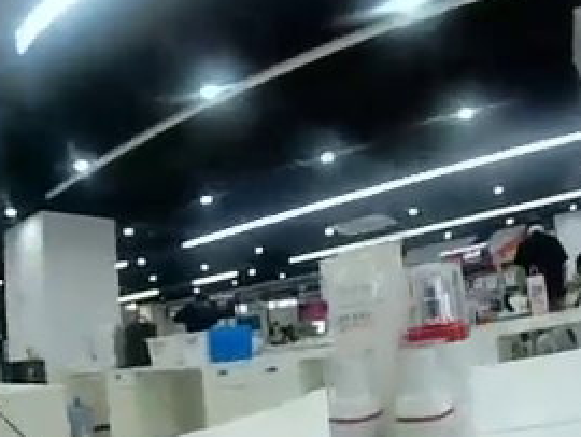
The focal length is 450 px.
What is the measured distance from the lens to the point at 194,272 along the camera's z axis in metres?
5.215

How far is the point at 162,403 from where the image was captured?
11.140ft

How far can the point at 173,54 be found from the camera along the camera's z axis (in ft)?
9.518

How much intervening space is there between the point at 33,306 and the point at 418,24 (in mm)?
4497

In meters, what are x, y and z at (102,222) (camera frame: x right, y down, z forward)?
(-2.257, 0.020, 5.161)

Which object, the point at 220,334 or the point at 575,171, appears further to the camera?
the point at 575,171

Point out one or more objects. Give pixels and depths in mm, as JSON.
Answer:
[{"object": "red-banded bottle", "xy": [433, 377], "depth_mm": 236}, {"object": "taller white tube", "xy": [362, 377], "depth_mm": 259}]

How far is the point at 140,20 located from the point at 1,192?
2.913m

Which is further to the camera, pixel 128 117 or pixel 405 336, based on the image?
pixel 128 117

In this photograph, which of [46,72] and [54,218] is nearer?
[46,72]

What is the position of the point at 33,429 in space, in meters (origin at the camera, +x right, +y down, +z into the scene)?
(-1.127, 0.916, 1.615)

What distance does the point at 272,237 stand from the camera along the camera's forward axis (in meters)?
5.195

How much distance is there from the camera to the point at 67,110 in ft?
10.777

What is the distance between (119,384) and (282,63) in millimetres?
2805

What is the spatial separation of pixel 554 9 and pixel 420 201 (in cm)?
287.4

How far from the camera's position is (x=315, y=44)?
9.510ft

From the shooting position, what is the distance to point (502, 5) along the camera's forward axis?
8.355 ft

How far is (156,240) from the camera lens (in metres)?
5.349
